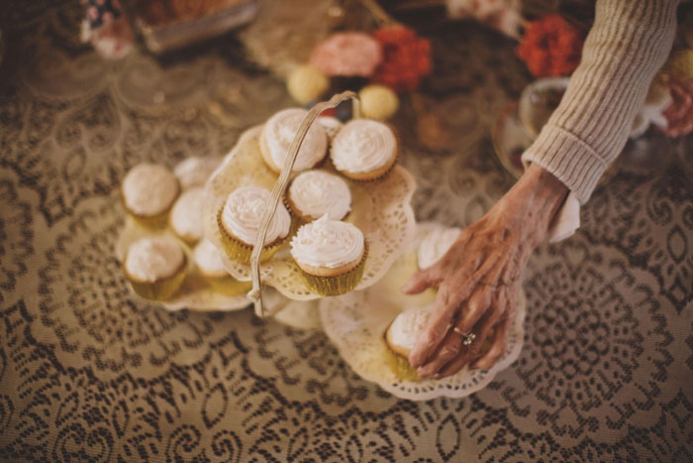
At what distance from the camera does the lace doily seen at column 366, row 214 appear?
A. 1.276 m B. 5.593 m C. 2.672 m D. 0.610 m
D
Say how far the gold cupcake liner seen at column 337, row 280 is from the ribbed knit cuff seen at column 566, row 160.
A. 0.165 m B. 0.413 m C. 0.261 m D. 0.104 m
C
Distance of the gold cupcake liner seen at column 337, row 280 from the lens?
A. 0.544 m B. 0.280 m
A
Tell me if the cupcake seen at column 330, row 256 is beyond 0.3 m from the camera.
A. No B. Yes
B
